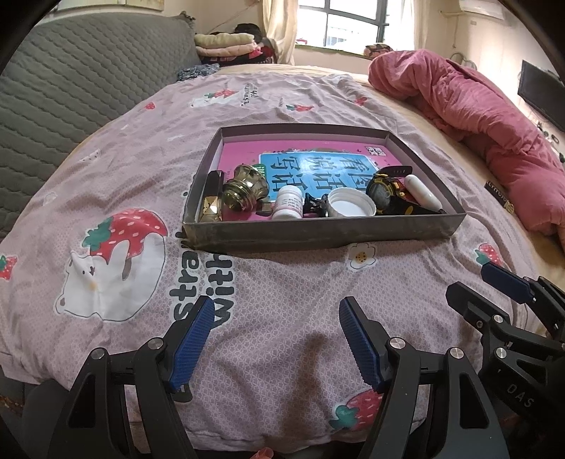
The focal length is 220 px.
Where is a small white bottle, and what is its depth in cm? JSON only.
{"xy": [289, 203], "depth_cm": 18.9}
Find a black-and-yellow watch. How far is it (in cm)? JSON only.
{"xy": [383, 192], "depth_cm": 20.2}
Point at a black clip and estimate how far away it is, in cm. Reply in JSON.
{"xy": [314, 205], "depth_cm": 20.6}
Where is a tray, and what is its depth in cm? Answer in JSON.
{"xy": [318, 233], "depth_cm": 18.4}
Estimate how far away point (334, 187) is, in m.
0.249
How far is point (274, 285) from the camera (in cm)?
17.3
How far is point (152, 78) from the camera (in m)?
0.713
